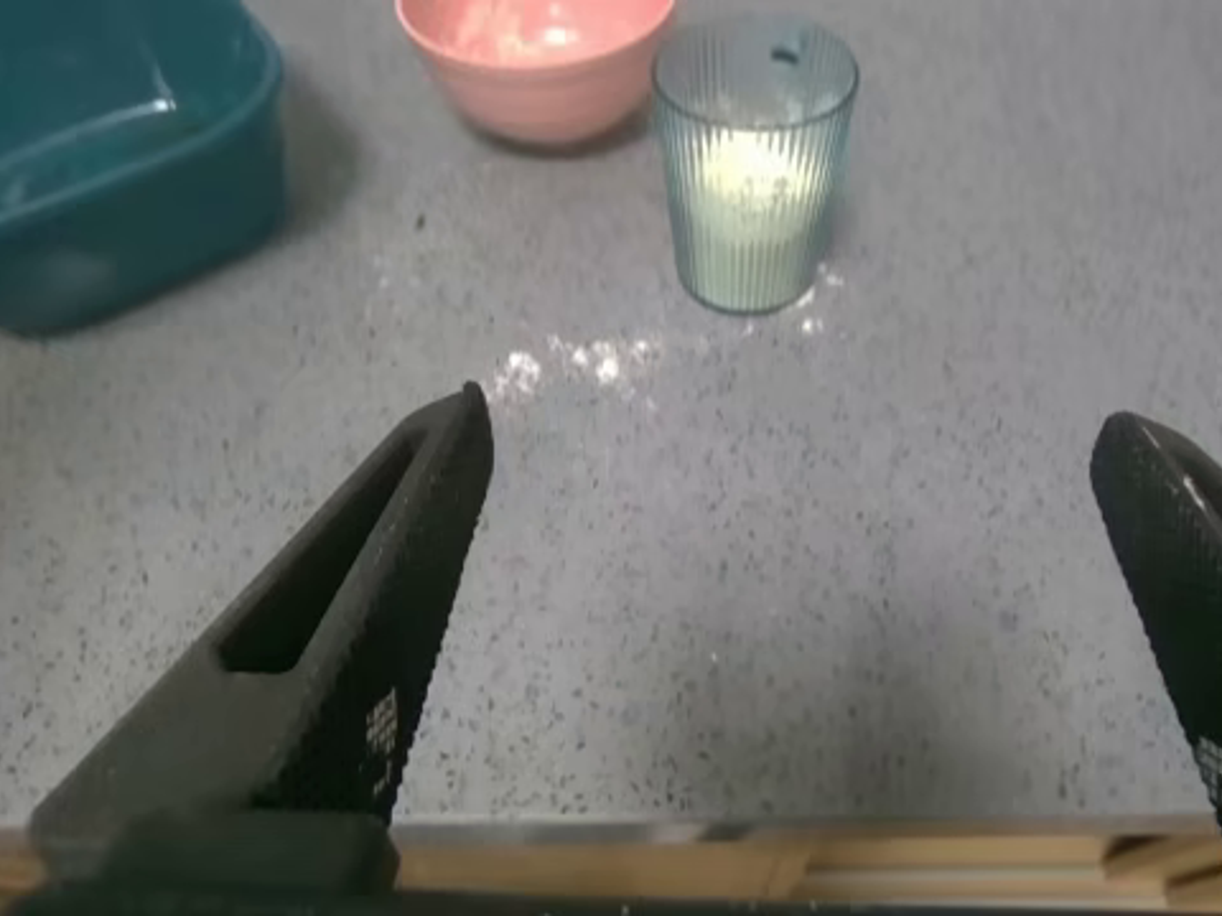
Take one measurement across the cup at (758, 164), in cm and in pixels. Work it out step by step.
Physical span: about 7.7 cm
Endpoints: (663, 164), (843, 164)
Span in the image = 843 - 663 = 180 px
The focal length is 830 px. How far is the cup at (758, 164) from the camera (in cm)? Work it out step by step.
Distance from the camera = focal length * physical span / span in the image = 830 * 7.7 / 180 = 35.5 cm
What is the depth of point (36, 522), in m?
0.341
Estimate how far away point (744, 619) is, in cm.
31.9
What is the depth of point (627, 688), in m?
0.304
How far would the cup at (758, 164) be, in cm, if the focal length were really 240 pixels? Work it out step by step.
Distance from the camera = focal length * physical span / span in the image = 240 * 7.7 / 180 = 10.3 cm
